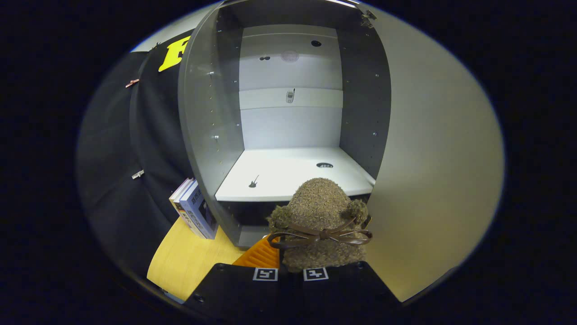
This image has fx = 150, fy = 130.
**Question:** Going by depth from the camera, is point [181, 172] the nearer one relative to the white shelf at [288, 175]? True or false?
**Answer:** false

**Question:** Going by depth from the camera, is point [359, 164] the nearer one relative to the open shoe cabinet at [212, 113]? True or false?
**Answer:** false

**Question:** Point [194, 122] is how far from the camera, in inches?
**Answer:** 7.2 inches

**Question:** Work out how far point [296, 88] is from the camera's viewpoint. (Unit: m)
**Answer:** 0.398 meters

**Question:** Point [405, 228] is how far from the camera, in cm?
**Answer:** 17.2 centimeters

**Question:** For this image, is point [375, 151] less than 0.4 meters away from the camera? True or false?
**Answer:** true

